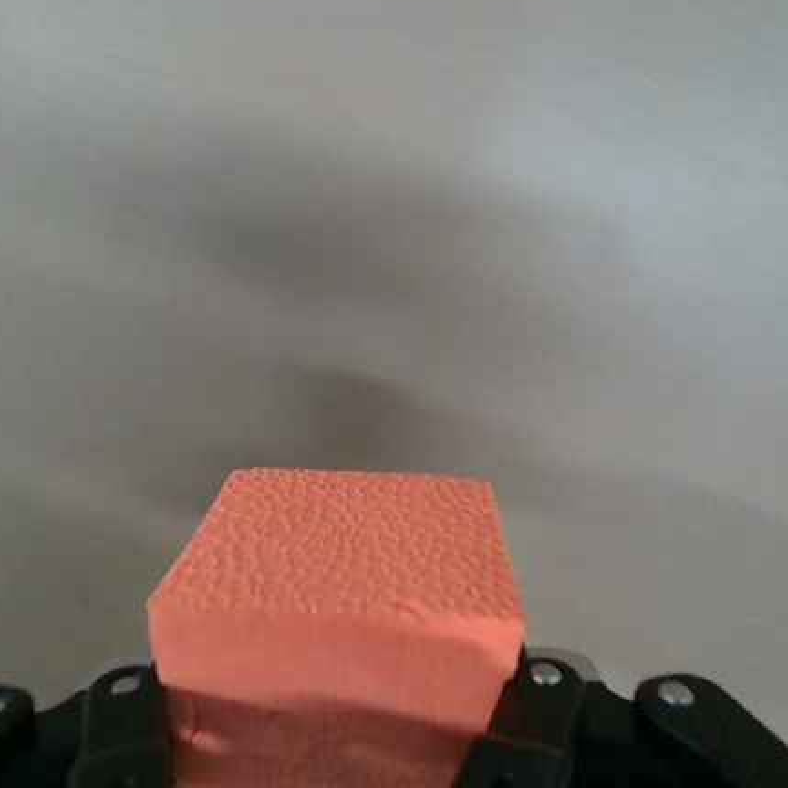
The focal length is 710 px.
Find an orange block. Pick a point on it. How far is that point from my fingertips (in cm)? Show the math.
Where the fingertips would meet: pixel (354, 610), depth: about 16.4 cm
Orange block: pixel (336, 624), depth: about 10.8 cm
Forward = object depth - fingertip depth = 10.8 - 16.4 = -5.6 cm
Right of the fingertips: about 0.1 cm
Down from the fingertips: about -1.8 cm
Distance = sqrt(forward^2 + right^2 + down^2) = sqrt((-5.6)^2 + 0.1^2 + (-1.8)^2) = 5.9 cm
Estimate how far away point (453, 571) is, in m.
0.12
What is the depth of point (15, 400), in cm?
26.2
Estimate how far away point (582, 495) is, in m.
0.24
